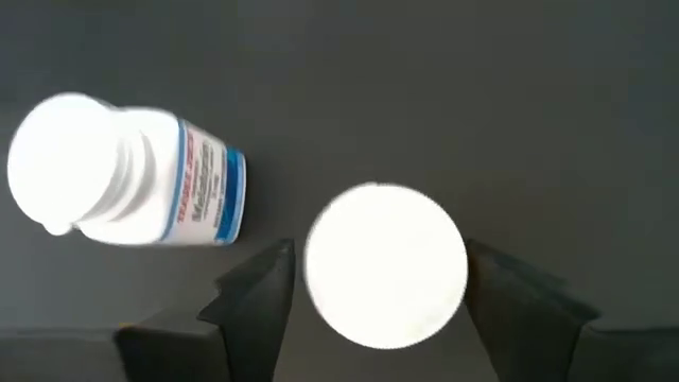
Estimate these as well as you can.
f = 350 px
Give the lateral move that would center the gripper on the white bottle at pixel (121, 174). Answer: left 7.7 cm
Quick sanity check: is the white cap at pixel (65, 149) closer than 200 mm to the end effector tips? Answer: yes
